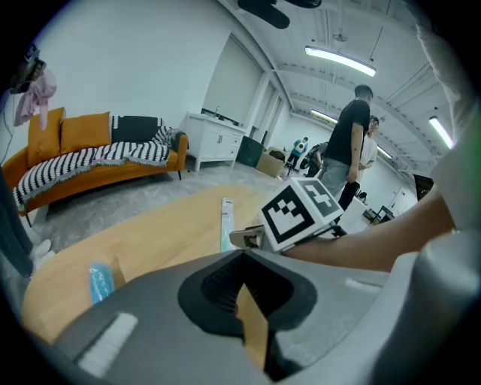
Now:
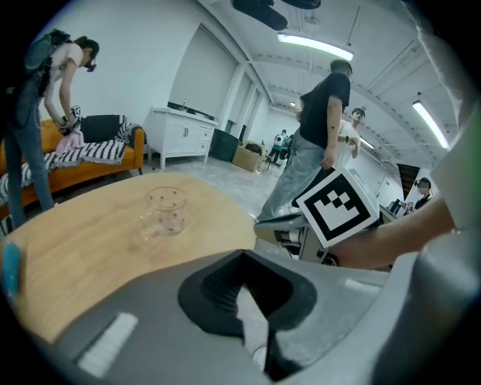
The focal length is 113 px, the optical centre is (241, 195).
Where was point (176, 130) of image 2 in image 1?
[212, 137]
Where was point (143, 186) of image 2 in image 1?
[229, 196]
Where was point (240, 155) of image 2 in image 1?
[264, 161]
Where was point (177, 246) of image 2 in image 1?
hidden
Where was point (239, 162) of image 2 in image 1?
[263, 168]
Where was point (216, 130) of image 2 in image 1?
[244, 137]
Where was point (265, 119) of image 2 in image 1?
[286, 125]
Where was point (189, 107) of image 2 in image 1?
[220, 114]
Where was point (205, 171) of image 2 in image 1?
[234, 175]
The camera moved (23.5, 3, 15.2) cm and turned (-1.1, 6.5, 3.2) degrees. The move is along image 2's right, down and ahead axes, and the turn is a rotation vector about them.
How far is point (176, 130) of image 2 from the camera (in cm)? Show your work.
Match in image 1: (212, 137)
Lens distortion: too large to triangulate
Depth ≈ 129.0 cm
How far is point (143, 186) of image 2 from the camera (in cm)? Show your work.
Match in image 1: (229, 196)
Lens distortion: too large to triangulate
Depth ≈ 33.0 cm
